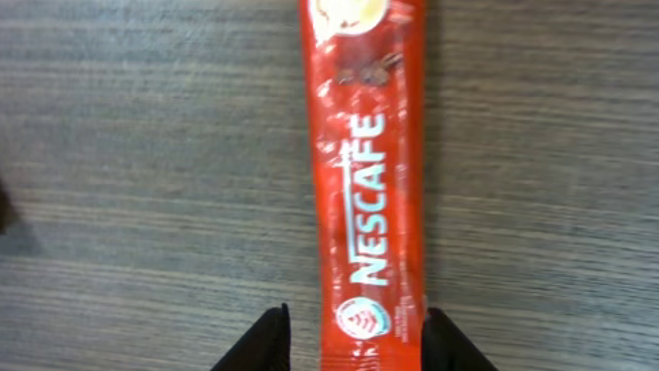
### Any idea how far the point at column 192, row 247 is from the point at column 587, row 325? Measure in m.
The Euclidean distance from the point at column 192, row 247 to the point at column 587, row 325 measures 0.118 meters.

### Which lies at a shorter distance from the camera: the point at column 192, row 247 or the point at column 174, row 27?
In the comparison between the point at column 192, row 247 and the point at column 174, row 27, the closer to the camera is the point at column 174, row 27.

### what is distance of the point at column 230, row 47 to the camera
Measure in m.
The depth of the point at column 230, row 47 is 0.116 meters.

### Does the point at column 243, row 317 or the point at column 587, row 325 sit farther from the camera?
Between the point at column 243, row 317 and the point at column 587, row 325, the one lying at greater depth is the point at column 243, row 317.

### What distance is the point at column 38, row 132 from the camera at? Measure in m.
The z-distance from the camera to the point at column 38, row 132 is 0.137 meters.

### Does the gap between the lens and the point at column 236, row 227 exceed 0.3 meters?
No.

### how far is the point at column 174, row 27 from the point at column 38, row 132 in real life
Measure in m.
The distance separating the point at column 38, row 132 and the point at column 174, row 27 is roughly 0.057 meters.

